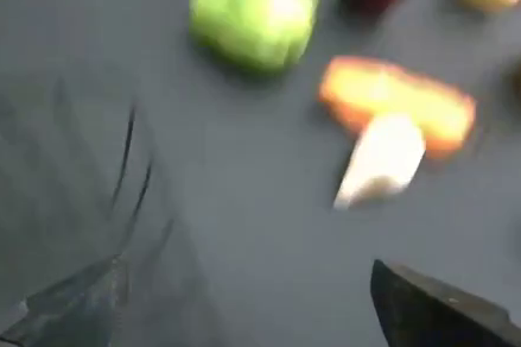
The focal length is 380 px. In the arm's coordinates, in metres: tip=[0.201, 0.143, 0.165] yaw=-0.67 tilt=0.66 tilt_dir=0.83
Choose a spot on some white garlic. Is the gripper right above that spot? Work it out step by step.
White garlic: pixel (389, 149)
Spot straight below the gripper: (222, 301)
Offset right in the picture ~ 0.128 m
Offset up in the picture ~ 0.113 m
Picture right, in the arm's axes = (cos(yaw), sin(yaw)) = (cos(-0.67), sin(-0.67)) = (0.784, -0.621)
Picture up, in the arm's axes = (-sin(yaw), cos(yaw)) = (0.621, 0.784)
Move = offset right * picture right + offset up * picture up = 0.128 * (0.784, -0.621) + 0.113 * (0.621, 0.784) = (0.171, 0.009) m
Goal = tip + move = (0.201, 0.143) + (0.171, 0.009) = (0.372, 0.152) m
Length of the move = sqrt(0.171**2 + 0.009**2) = 0.171 m
Lined up (within 0.02 m)? 0.171 >= 0.02, so no
